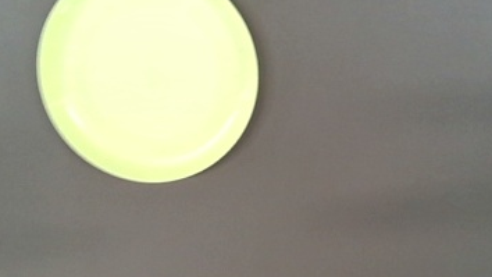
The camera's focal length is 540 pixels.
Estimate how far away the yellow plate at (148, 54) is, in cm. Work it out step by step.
Actual size ≈ 18.6 cm
Edges: (38, 70), (257, 70)
Size in pixels = 257 - 38 = 219 px
Distance = focal length * actual size / size in pixels = 540 * 18.6 / 219 = 45.9 cm
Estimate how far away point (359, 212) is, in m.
0.515
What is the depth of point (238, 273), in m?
0.536
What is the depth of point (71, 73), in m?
0.465
